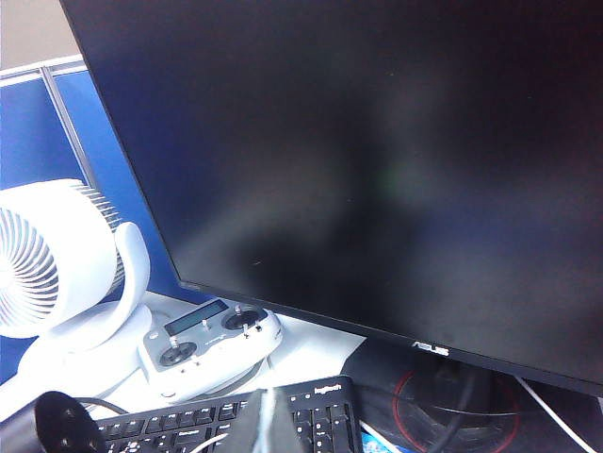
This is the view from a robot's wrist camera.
fingertip-to-keyboard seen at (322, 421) distance: 0.376 m
the big dark monitor side relative to gripper (left/right): Right
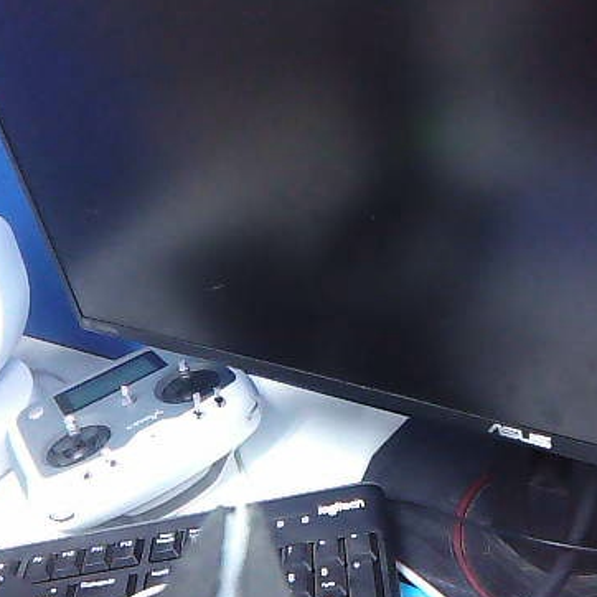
fingertip-to-monitor distance: 0.212 m
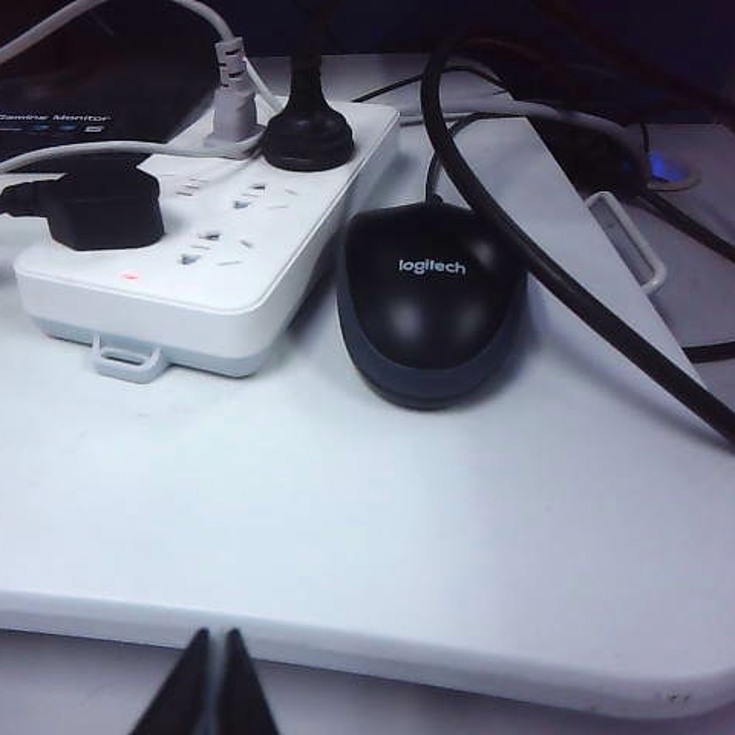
fingertip-to-black mouse distance: 0.127 m
